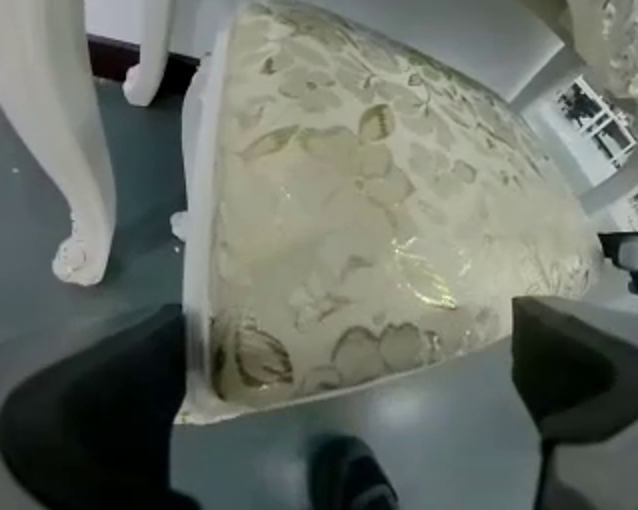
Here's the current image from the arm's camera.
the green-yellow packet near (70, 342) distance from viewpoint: not in view
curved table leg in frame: yes
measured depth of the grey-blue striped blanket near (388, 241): grey-blue striped blanket not visible
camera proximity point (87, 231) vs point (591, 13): point (591, 13)
